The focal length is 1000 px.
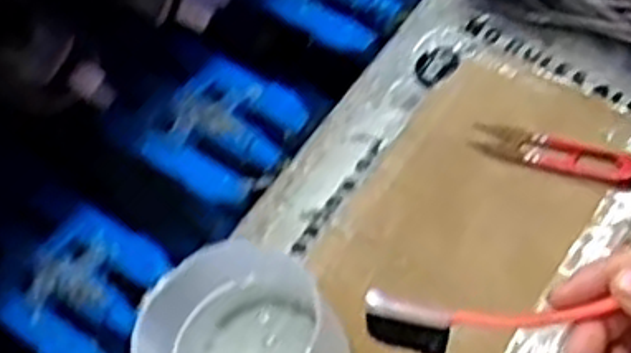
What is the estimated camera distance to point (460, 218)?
59.1 cm

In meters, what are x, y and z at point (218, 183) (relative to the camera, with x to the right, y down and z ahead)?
(-0.063, 0.005, 0.684)

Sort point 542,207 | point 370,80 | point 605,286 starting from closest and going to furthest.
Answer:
point 605,286 → point 542,207 → point 370,80

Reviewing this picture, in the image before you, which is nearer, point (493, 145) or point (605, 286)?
point (605, 286)

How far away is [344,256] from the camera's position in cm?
60.5

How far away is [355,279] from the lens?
0.597 metres

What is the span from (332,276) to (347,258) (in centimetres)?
1.4

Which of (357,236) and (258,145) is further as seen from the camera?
(258,145)

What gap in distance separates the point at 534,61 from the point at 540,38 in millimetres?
18

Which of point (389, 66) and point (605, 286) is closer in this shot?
point (605, 286)

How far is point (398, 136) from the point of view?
62.5cm

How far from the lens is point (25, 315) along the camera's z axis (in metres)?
0.667

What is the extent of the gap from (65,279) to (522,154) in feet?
0.986

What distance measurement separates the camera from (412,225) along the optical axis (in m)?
0.599

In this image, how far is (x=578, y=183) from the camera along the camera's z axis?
1.905 feet

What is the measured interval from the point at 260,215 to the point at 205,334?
0.302ft

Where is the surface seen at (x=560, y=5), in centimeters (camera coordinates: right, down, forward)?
(15.3, -10.8, 61.4)

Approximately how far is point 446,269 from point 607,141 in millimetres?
125

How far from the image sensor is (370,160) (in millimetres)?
631

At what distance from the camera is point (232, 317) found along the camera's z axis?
22.85 inches

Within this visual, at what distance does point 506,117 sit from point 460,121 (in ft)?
0.096

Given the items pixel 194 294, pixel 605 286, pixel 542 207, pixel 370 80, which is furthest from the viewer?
pixel 370 80

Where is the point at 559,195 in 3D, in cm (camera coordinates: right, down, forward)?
(14.4, 1.1, 58.1)
